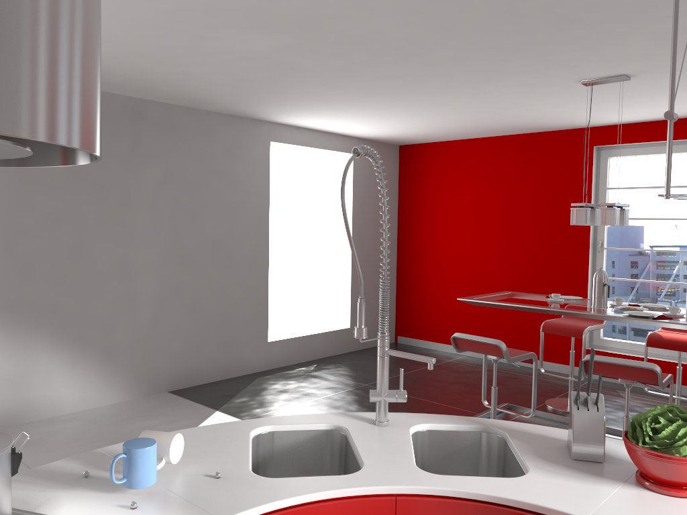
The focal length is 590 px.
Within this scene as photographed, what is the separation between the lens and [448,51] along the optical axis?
358 cm

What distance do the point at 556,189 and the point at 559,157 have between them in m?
0.34

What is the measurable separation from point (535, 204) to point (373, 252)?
2.05m

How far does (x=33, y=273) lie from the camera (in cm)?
452

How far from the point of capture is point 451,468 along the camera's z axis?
201 cm

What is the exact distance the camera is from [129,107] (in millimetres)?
5014

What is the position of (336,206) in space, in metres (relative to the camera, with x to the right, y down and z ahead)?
(-0.09, -0.63, 7.34)

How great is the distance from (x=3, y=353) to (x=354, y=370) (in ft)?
10.9

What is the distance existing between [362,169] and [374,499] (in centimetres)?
599

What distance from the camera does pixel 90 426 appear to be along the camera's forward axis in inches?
177

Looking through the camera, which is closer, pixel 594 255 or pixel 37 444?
pixel 37 444

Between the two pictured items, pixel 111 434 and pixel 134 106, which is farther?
pixel 134 106

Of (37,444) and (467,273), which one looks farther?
(467,273)

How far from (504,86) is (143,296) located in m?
3.45

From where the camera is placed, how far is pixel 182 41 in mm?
3477

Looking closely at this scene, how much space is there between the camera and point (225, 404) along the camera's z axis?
5.07 metres

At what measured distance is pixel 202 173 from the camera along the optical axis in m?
5.58

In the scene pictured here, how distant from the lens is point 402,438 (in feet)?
6.13

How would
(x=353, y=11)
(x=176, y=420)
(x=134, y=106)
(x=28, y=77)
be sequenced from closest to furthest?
(x=28, y=77) < (x=353, y=11) < (x=176, y=420) < (x=134, y=106)

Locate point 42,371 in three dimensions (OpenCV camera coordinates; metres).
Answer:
(-2.33, 0.89, 4.60)

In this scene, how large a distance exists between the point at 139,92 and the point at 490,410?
3894 millimetres

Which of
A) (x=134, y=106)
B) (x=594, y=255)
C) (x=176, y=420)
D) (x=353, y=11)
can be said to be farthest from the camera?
(x=594, y=255)

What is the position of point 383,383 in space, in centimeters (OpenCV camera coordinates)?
(13, 42, 198)
